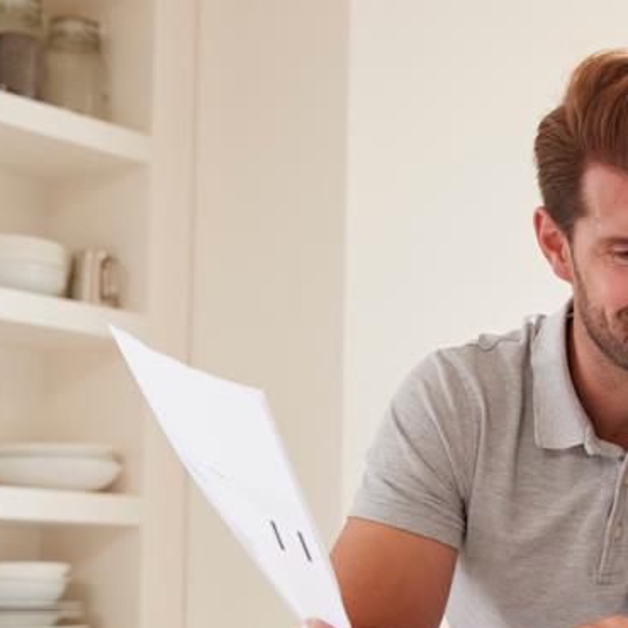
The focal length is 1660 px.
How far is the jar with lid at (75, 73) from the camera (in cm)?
346.5
